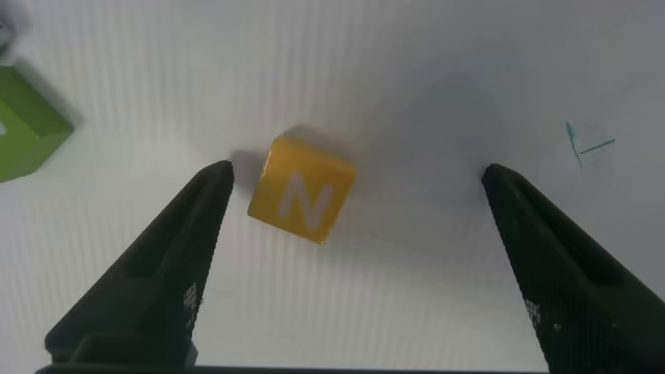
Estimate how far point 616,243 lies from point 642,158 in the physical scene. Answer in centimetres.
3.3 cm
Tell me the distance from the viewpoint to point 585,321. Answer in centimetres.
7.4 cm
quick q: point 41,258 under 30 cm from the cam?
yes
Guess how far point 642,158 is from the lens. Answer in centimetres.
11.7 cm
